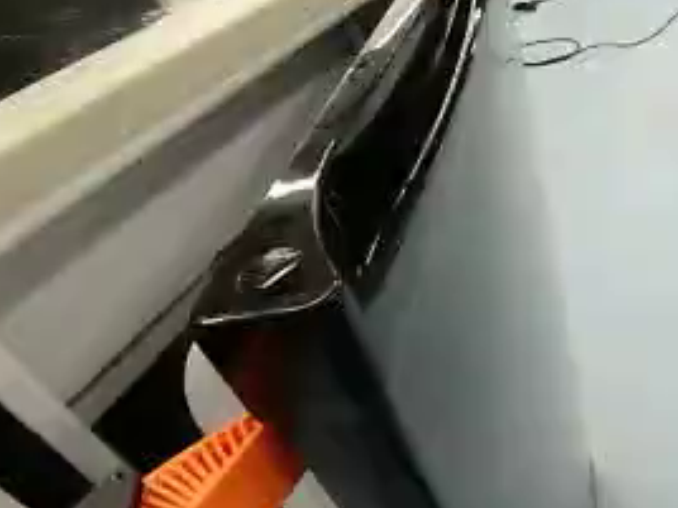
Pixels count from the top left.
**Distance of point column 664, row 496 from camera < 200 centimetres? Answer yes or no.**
Yes.

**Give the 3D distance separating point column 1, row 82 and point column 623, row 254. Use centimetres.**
Roughly 119.1 centimetres.

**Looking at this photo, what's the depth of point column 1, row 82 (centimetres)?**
Roughly 32.9 centimetres.

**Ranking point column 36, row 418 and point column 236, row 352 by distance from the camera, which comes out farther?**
Point column 36, row 418.

